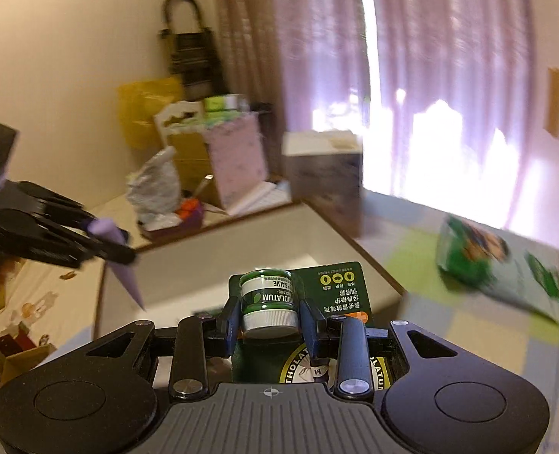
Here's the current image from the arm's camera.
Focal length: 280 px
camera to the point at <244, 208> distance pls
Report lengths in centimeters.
140
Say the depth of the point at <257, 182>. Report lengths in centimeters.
156
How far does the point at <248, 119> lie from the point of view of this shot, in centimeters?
138
